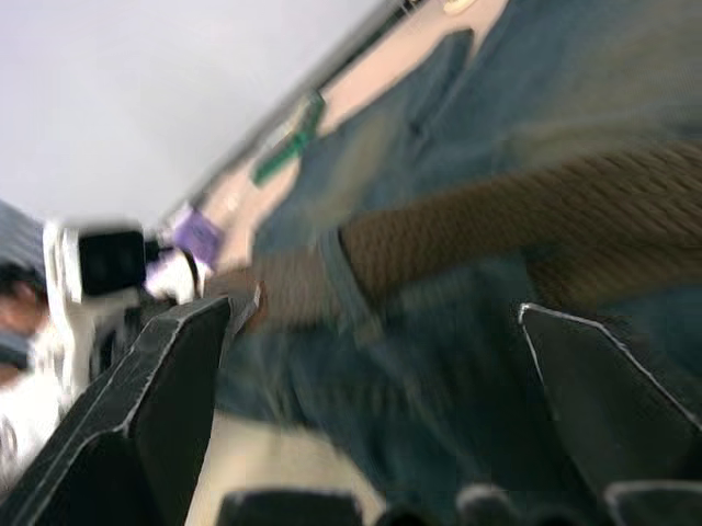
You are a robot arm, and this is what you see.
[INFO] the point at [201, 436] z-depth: 8.0 cm
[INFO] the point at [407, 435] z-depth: 17.2 cm
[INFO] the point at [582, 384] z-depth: 8.0 cm
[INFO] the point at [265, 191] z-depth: 67.2 cm
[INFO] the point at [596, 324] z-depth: 7.6 cm
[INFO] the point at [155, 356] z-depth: 7.0 cm
